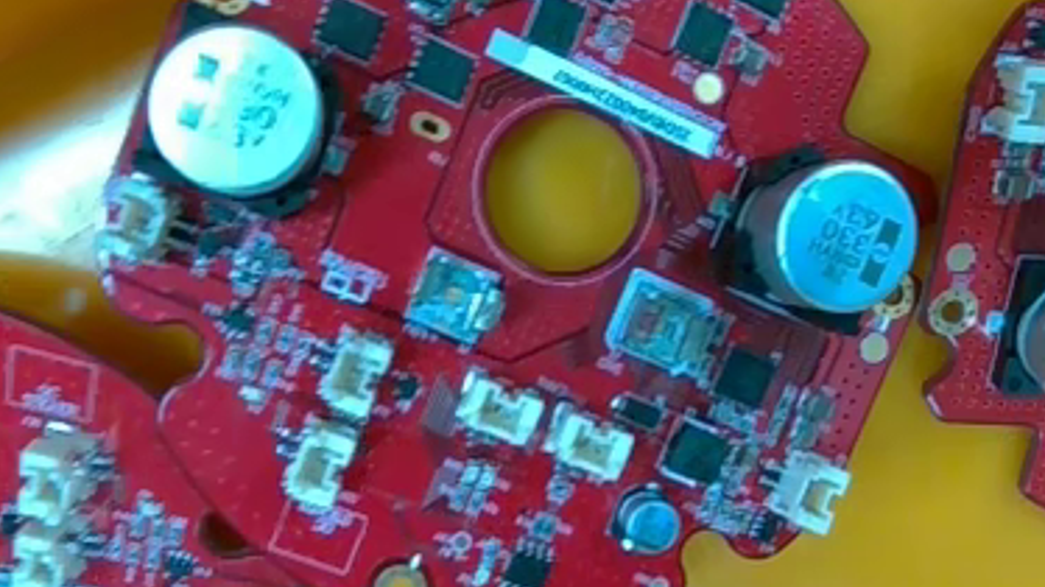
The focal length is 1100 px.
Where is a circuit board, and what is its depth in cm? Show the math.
Pixel: (373, 378)
Opposite edges: (144, 96), (880, 377)
Span in pixels = √((880 − 144)² + (377 − 96)²) = 788 px
True span ≈ 8.9 cm
Distance = focal length × true span / span in pixels = 1100 × 8.9 / 788 = 12.4 cm
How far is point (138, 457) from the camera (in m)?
0.128
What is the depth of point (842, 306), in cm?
11.7
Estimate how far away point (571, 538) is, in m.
0.133
